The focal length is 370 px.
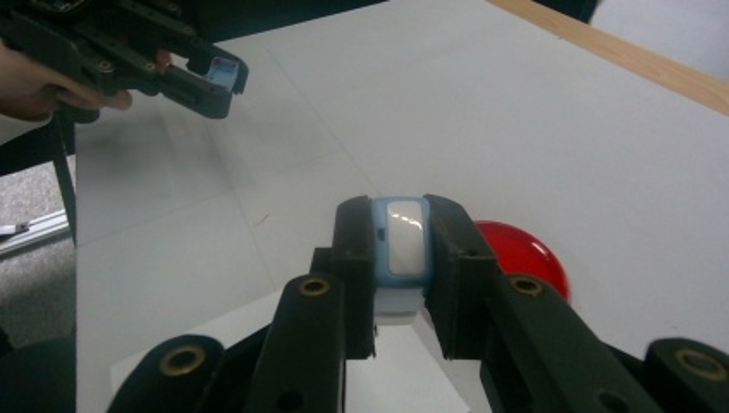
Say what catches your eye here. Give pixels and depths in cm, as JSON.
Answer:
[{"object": "pale blue case", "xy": [399, 246], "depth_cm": 8.9}]

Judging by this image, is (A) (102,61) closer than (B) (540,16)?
Yes

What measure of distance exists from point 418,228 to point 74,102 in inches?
11.35

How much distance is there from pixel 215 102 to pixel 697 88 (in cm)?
45.6

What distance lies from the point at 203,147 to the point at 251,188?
0.228ft

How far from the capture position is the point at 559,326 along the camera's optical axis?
2.37 inches

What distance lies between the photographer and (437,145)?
0.302m

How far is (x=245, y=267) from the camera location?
231 millimetres

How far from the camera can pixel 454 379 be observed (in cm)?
18.3

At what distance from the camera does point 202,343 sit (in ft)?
0.200

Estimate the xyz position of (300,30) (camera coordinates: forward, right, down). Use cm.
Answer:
(44.5, -7.5, -21.2)

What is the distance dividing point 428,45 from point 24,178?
61.36 inches

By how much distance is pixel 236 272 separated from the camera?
0.751 feet

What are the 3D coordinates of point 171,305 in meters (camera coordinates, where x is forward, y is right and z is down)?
(0.215, -0.111, 0.057)

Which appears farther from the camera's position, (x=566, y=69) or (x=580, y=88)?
(x=566, y=69)

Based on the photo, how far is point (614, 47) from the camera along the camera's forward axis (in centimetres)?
43.6

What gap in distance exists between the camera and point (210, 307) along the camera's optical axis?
8.42 inches

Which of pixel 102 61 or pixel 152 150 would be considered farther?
pixel 152 150
